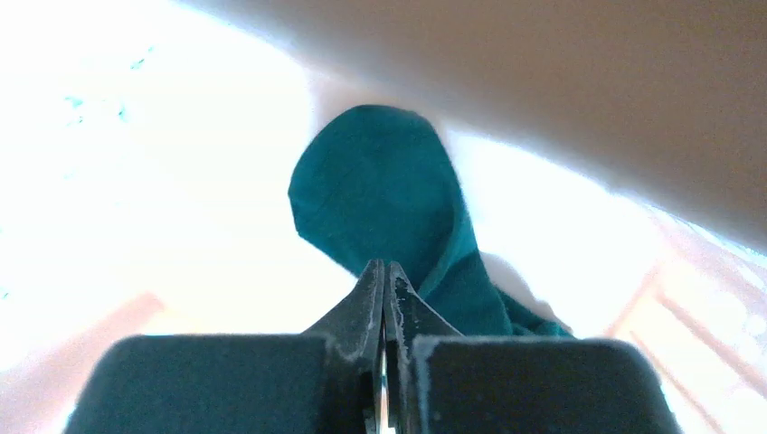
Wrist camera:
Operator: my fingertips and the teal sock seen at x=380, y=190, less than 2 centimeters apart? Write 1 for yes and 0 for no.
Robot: 0
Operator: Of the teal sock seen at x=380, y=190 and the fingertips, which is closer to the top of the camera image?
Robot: the teal sock seen at x=380, y=190
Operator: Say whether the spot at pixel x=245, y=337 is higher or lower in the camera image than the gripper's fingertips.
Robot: lower
